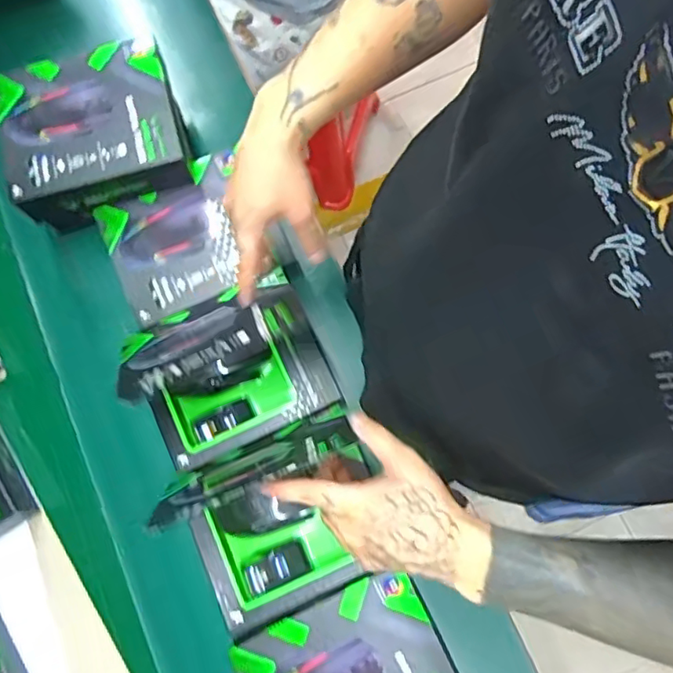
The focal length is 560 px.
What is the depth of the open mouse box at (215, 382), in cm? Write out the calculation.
Edge pixels: (118, 398), (305, 312)
Actual size: about 20.4 cm
Size in the image = sqrt((305 - 118)^2 + (398 - 312)^2) = 206 px
Distance from the camera = focal length * actual size / size in the image = 560 * 20.4 / 206 = 55.5 cm
